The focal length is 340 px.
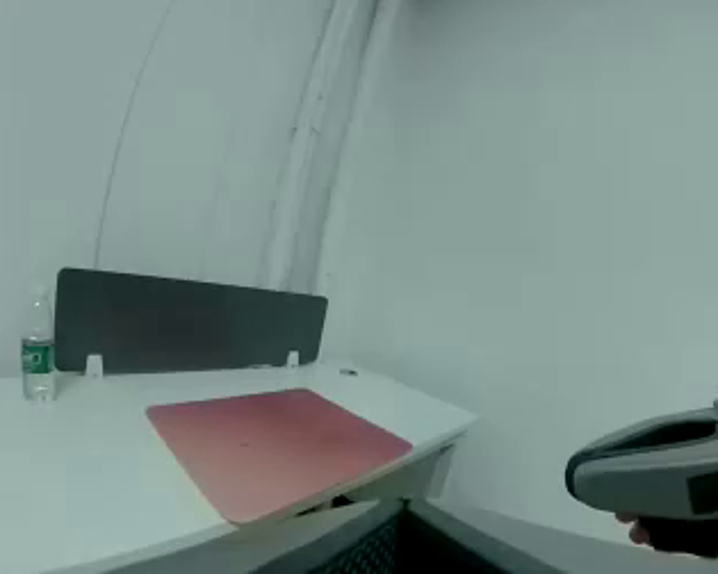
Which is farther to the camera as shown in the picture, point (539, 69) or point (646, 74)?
point (539, 69)

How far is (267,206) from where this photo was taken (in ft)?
3.781

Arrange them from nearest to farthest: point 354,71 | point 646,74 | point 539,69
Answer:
1. point 646,74
2. point 539,69
3. point 354,71

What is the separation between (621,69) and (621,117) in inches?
7.83

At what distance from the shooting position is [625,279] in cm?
81.0

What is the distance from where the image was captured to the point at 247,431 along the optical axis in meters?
0.638

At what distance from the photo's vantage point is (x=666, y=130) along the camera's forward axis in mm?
778

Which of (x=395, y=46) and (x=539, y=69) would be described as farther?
(x=395, y=46)

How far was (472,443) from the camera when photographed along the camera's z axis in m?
1.009

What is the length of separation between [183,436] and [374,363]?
0.837 meters

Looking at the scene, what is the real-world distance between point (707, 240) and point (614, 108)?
1.664 ft

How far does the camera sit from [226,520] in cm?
37.9

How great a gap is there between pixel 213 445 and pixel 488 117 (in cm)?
130.3

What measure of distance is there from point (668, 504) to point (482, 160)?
4.008 ft

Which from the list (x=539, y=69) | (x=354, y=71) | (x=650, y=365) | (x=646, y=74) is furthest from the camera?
(x=354, y=71)

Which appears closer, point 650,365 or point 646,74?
point 650,365

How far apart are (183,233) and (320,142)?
1.929 feet

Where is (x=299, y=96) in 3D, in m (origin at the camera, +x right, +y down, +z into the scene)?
(-0.213, -0.665, 1.156)

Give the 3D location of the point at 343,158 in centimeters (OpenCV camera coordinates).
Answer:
(-6.4, -48.4, 128.4)

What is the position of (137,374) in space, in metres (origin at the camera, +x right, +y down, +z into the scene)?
(-0.572, 0.208, 0.798)

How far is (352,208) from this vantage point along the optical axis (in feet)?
4.441

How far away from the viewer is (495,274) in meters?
1.060

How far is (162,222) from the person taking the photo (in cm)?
91.8
